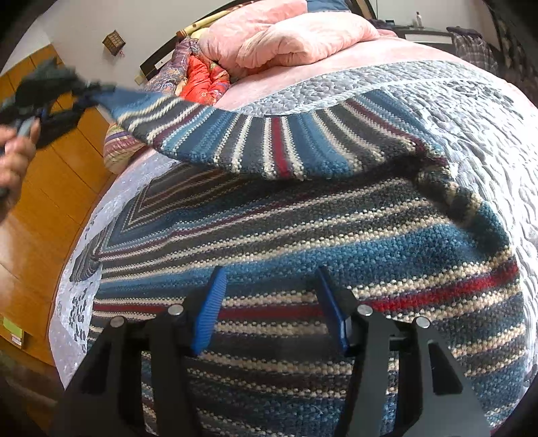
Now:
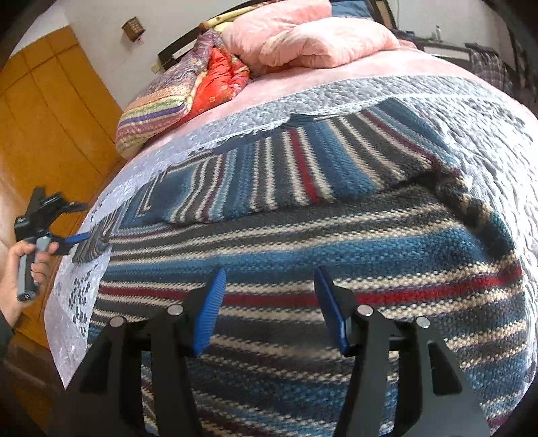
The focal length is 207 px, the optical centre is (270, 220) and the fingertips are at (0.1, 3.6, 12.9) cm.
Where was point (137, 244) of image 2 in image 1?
[123, 260]
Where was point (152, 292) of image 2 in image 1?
[138, 307]
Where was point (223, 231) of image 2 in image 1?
[196, 244]
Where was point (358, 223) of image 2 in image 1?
[326, 227]
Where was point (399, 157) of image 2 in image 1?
[380, 140]
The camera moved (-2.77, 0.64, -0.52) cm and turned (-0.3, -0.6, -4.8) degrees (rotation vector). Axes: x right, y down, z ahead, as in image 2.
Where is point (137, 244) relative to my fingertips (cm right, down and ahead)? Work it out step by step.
Same point in image 1: (123, 260)
Lens distortion: too large to triangulate
Estimated depth ≈ 27.7 cm
Right of the camera ≈ -21.1 cm
Down from the camera ≈ 3.8 cm
Offset = (right, down, depth) - fingertips = (-21.1, 3.8, 27.7) - (0.1, 3.6, 12.9) = (-21.2, 0.2, 14.8) cm
Between the fingers? no
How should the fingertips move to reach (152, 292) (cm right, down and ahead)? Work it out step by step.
Same point in image 1: (138, 307)
Lens distortion: too large to triangulate
Estimated depth ≈ 20.3 cm
Right of the camera ≈ -13.8 cm
Down from the camera ≈ 8.4 cm
Offset = (right, down, depth) - fingertips = (-13.8, 8.4, 20.3) - (0.1, 3.6, 12.9) = (-13.9, 4.8, 7.4) cm
Between the fingers? no
